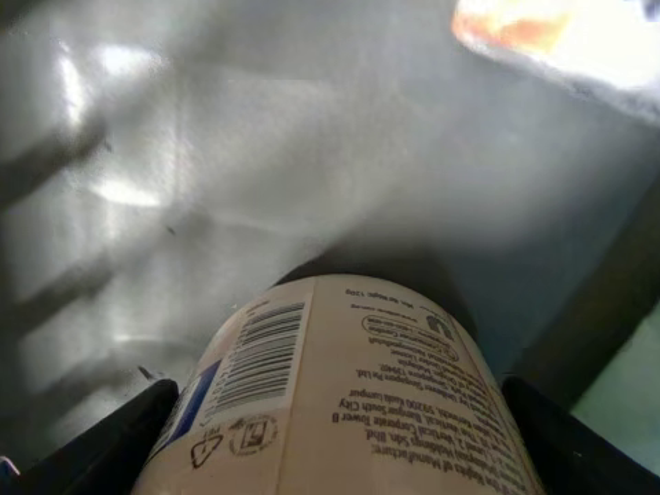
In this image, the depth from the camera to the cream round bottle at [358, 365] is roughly 70 mm.
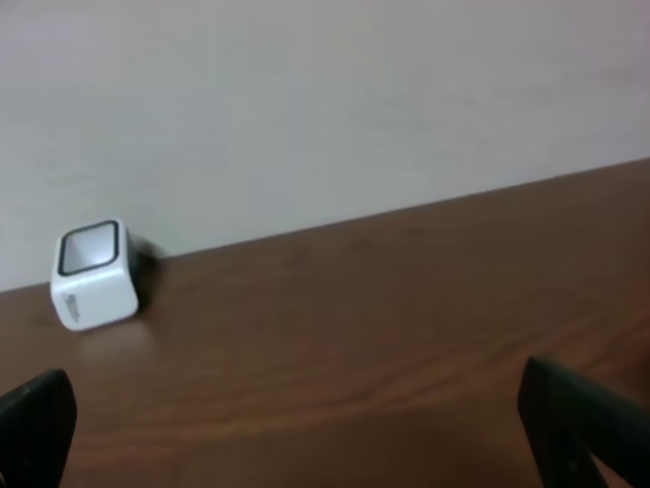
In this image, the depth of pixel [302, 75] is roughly 551 mm.
